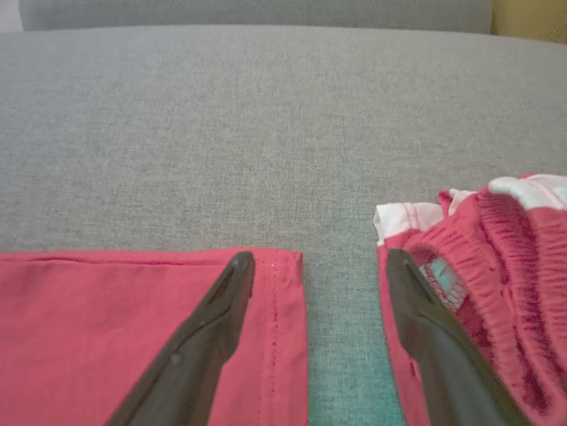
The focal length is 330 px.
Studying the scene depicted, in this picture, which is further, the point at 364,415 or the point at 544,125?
the point at 544,125

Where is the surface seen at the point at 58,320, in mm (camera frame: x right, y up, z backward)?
(-88, -42, -132)

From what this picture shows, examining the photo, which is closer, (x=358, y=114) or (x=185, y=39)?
(x=358, y=114)

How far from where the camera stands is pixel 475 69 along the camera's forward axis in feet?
0.713

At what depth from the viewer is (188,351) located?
0.071 meters

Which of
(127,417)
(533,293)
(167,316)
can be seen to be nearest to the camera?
(127,417)

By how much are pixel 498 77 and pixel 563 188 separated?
13.6 centimetres

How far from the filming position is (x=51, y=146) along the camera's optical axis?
0.599 ft

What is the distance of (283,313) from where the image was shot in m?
0.129

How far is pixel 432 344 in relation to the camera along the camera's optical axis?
0.069 m

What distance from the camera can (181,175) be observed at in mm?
168

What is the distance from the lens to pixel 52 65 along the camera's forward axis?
22.9 centimetres

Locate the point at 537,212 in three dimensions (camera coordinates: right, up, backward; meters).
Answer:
(0.087, 0.000, -0.104)

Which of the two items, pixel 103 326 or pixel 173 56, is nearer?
pixel 103 326

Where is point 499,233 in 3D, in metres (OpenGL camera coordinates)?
(0.081, -0.008, -0.115)

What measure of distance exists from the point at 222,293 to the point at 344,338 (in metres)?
0.062

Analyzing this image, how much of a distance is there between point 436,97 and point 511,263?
126 mm

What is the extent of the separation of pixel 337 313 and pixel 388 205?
51mm

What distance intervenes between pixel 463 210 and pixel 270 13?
318mm

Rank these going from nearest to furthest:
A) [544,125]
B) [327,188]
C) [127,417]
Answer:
[127,417] → [327,188] → [544,125]

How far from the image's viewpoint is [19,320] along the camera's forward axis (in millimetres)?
134

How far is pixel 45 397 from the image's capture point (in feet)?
0.393

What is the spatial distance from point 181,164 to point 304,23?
0.262 m
